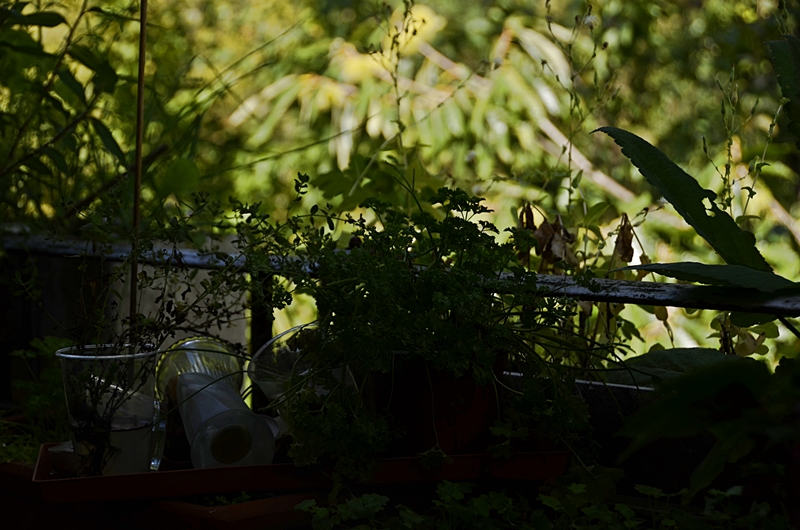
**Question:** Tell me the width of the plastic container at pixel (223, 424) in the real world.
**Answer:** About 3.0 inches.

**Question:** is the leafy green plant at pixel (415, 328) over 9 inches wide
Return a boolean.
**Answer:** True

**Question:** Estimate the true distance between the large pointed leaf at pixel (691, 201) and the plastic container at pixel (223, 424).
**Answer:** About 18.5 inches.

